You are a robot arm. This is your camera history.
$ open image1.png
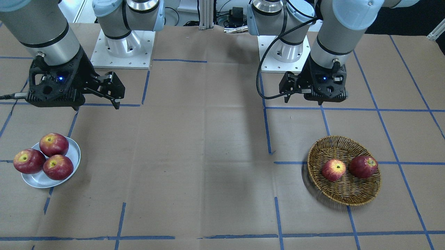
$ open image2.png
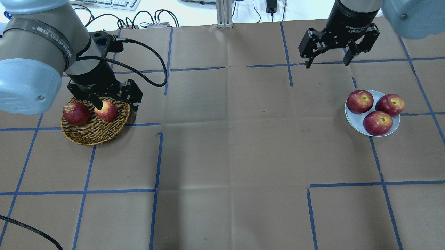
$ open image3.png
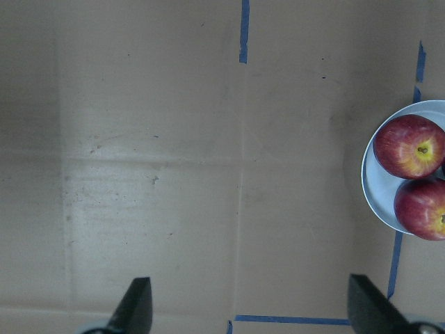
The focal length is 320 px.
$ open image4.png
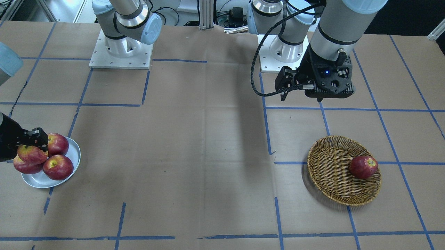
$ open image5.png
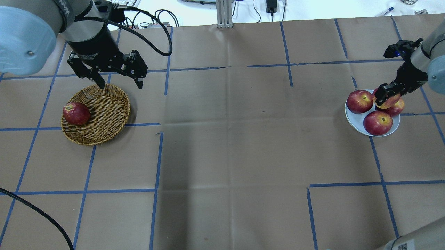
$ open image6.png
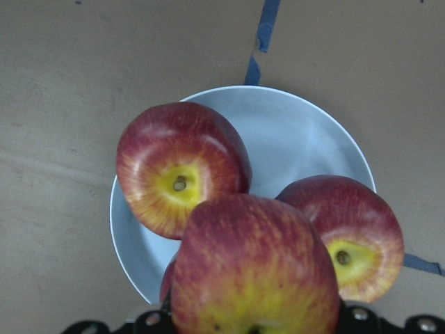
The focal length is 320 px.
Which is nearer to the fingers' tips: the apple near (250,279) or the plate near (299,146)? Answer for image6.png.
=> The apple
